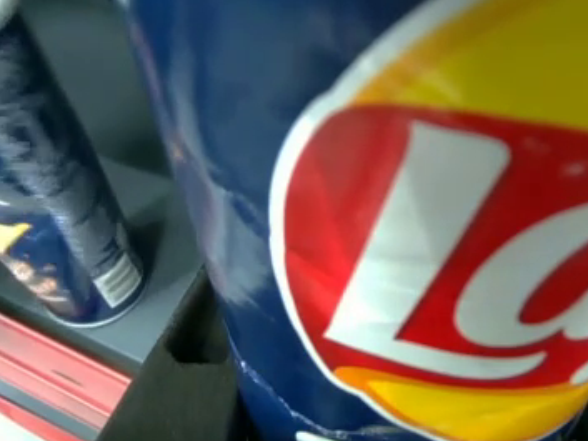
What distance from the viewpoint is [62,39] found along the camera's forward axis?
0.60 m

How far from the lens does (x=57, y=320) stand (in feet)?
1.23

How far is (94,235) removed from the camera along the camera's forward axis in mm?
305

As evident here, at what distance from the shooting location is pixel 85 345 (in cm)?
36.7

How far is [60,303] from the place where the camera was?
33.9 centimetres

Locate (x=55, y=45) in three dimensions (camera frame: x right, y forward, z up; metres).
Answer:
(-0.247, 0.599, 0.184)

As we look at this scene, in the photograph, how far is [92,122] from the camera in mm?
515

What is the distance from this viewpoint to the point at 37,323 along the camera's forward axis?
38.5 centimetres

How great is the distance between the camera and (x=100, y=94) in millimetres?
542

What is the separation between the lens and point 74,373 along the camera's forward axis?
37.5 centimetres
